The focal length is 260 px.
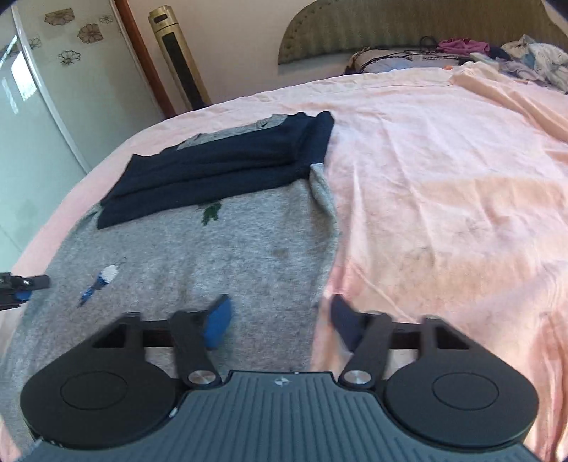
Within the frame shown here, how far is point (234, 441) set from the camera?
0.123ft

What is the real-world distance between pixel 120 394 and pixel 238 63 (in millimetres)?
1528

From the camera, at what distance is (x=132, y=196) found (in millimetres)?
342

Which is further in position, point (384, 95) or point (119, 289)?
point (384, 95)

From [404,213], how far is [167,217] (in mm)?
247

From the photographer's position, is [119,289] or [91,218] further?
[91,218]

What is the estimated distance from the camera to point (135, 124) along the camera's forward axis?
119.7cm

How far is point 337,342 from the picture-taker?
0.137 m

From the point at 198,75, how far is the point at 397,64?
0.962 meters

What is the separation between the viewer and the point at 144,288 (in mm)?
210

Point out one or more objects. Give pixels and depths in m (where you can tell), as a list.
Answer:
- wardrobe door [36, 106]
- padded headboard [390, 28]: 0.919 m
- tower fan [177, 53]: 0.993 m

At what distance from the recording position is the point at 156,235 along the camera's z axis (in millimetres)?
266

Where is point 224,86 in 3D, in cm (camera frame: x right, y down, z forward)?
(-31.9, -85.9, 130.5)

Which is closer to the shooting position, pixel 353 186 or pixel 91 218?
pixel 353 186

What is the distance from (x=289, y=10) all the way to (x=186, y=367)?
1.469 metres

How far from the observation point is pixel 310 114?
1.322 ft

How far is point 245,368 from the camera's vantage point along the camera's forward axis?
0.453 feet

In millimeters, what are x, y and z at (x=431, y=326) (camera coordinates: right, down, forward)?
(52, 31, 78)
